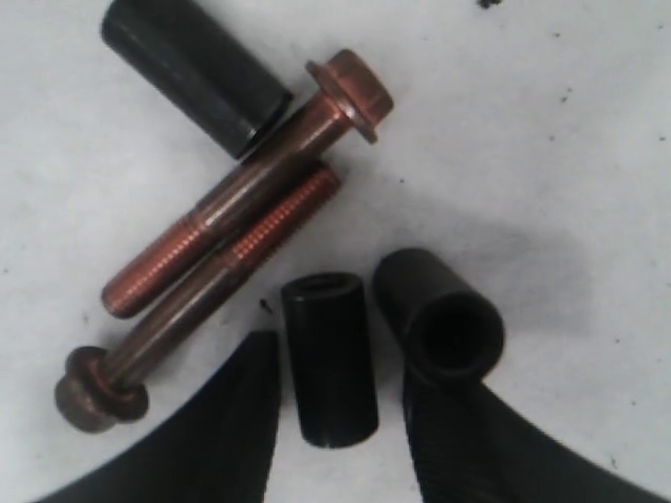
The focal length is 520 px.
The depth of point (511,23) is 11.0 cm.
The depth of point (534,211) is 11.7 cm.
The depth of point (217,311) is 11.6 cm.
